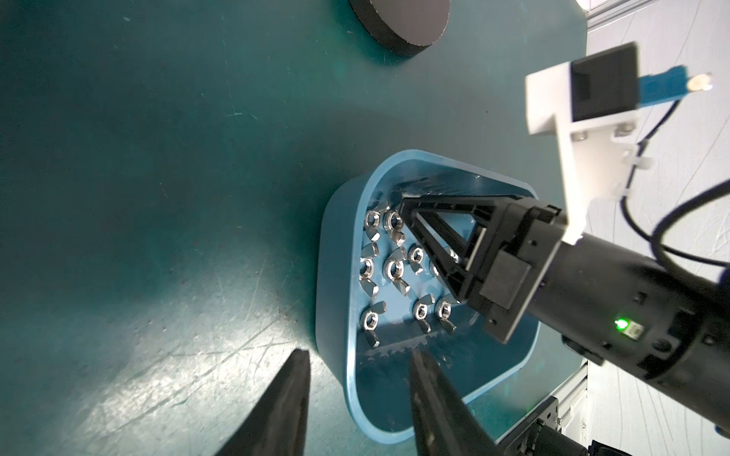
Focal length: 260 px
Input: How far off are the gripper fingertips from the storage box at pixel x=329, y=245? Tell me briefly.
Output: 77 millimetres from the fingertips.
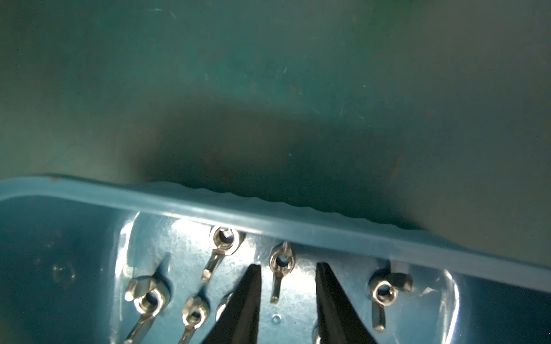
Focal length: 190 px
Input: How far off are the gripper fingertips from the wing nut at pixel x=280, y=262? Tell me briefly.
Output: 30 millimetres from the fingertips.
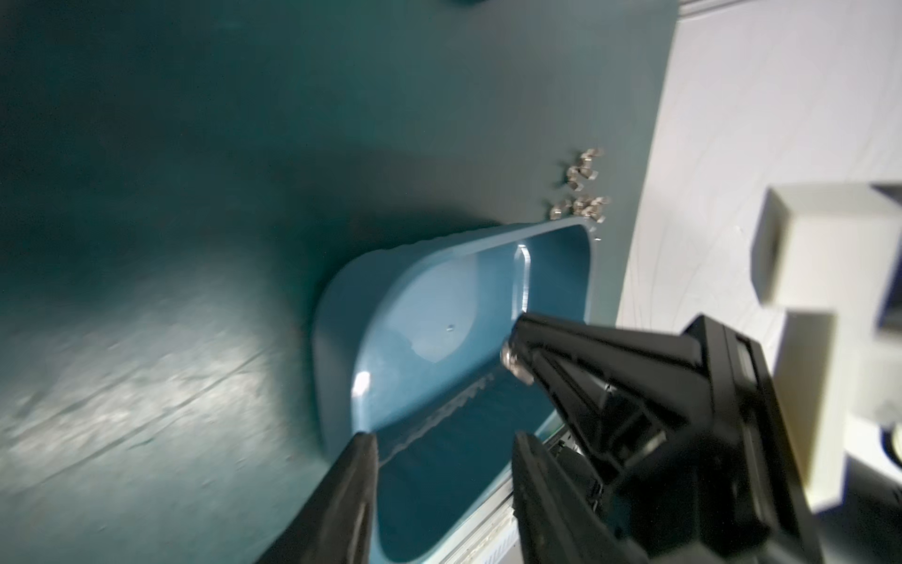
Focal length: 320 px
Input: How far off are the gripper fingertips from the nut at pixel x=511, y=357? Tell me briefly.
Output: 92 millimetres from the fingertips.
